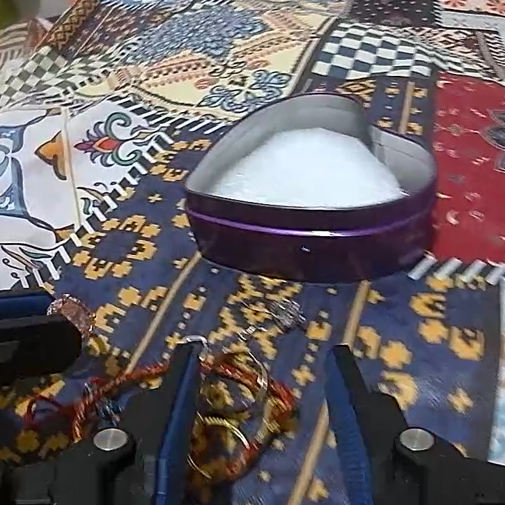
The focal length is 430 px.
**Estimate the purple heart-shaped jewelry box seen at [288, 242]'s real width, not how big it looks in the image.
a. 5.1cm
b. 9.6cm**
b

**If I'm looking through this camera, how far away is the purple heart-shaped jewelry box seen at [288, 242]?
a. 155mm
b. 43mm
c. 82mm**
a

